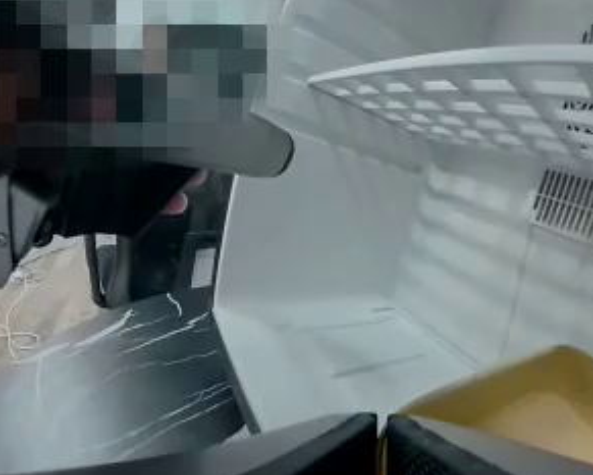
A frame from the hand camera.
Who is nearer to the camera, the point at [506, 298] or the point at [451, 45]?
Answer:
the point at [506, 298]
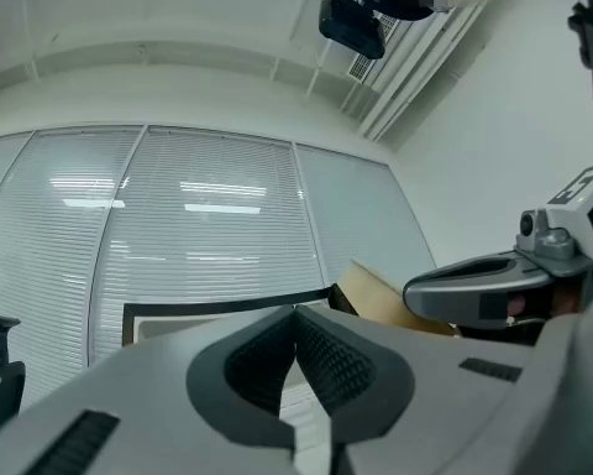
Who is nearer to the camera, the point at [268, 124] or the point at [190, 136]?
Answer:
the point at [190, 136]
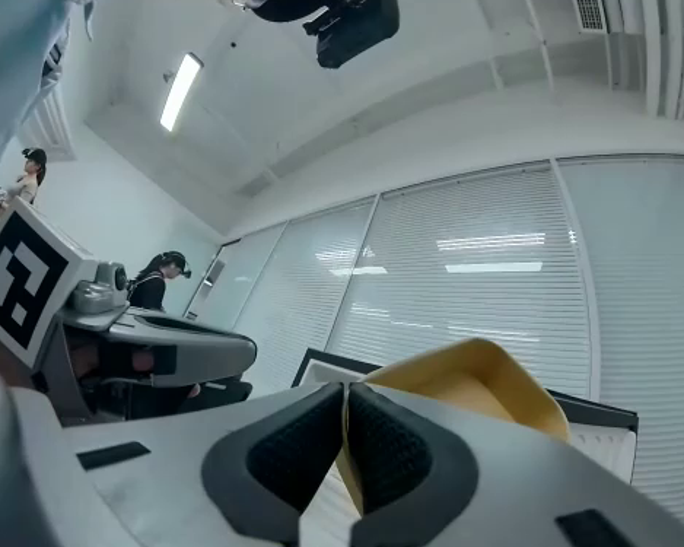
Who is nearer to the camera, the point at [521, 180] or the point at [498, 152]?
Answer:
the point at [521, 180]
